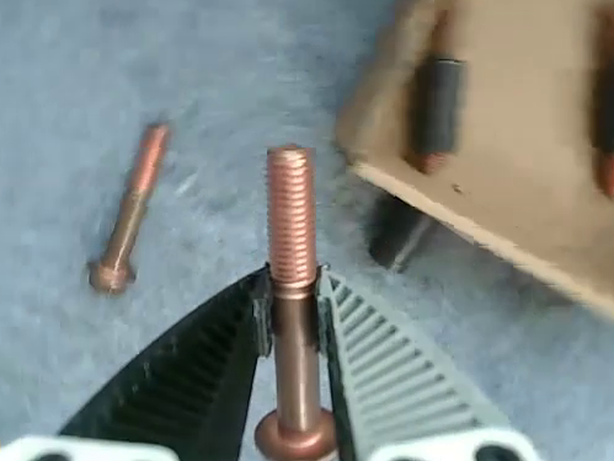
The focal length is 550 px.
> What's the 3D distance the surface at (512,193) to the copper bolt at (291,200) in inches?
About 6.4 in
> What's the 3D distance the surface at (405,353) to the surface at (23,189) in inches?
About 7.3 in
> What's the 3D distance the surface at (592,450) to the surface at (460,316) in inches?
About 4.6 in
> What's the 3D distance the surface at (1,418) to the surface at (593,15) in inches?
About 12.4 in
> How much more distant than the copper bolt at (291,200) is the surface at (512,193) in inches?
About 5.2 in
